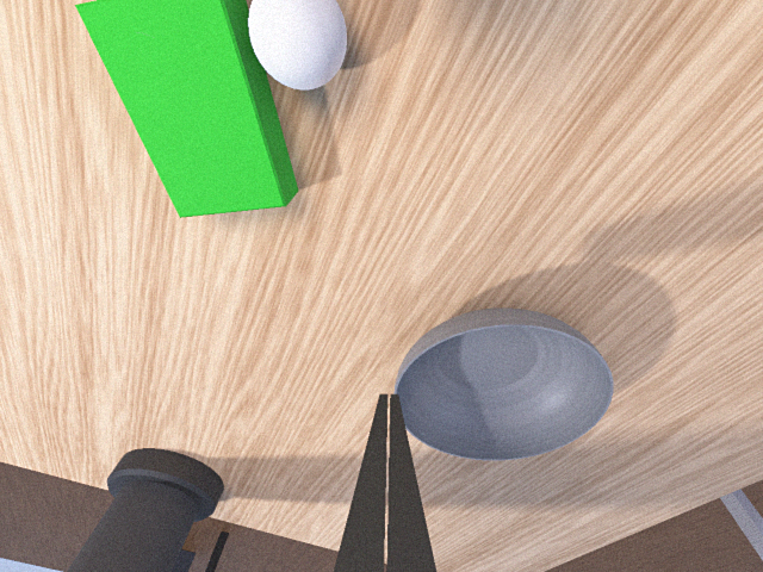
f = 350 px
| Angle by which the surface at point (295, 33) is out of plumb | 79 degrees |
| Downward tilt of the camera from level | 55 degrees |
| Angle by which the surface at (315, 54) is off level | 36 degrees |
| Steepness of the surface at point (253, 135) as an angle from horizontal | 0 degrees |
